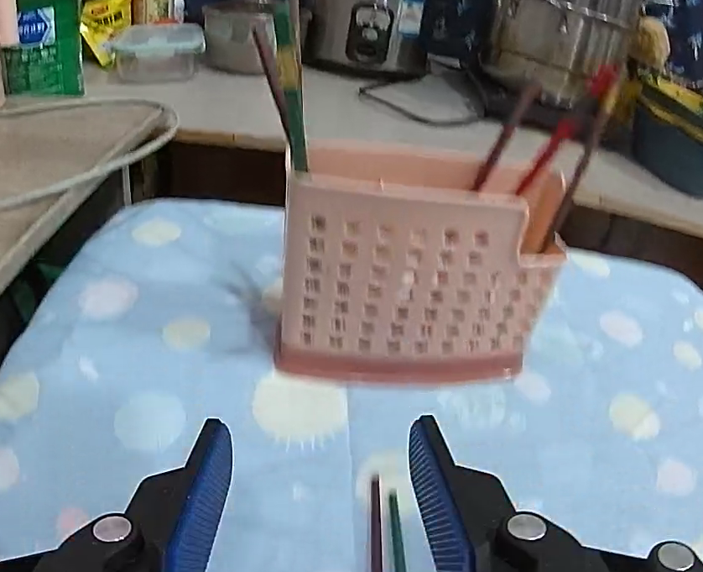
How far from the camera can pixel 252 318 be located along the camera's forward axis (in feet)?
1.279

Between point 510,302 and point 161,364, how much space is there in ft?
0.791

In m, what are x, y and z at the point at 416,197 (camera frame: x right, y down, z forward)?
(0.035, -0.047, 0.272)

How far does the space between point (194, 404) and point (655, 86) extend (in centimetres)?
82.5

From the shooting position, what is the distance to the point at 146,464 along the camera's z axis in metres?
0.273

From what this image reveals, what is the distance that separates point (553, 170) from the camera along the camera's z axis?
0.338 m

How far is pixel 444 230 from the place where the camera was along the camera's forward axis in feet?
0.945

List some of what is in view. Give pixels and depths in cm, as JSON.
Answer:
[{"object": "rice cooker", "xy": [371, 6], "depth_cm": 76.9}, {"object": "blue dotted cloth", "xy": [114, 387], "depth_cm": 31.4}, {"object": "pink perforated utensil holder", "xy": [404, 274], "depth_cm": 30.9}]

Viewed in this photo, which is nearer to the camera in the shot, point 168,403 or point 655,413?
point 168,403

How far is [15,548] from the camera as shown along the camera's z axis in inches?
8.27

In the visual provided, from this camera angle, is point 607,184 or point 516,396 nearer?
point 516,396

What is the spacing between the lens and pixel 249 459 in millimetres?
291

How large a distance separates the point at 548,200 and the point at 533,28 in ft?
1.713

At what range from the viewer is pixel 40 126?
49.5 centimetres

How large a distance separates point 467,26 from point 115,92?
0.780 meters

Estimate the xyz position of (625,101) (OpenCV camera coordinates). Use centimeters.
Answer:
(52.7, -35.1, 84.3)

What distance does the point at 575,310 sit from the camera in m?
0.457

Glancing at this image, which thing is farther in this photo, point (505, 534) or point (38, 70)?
point (38, 70)
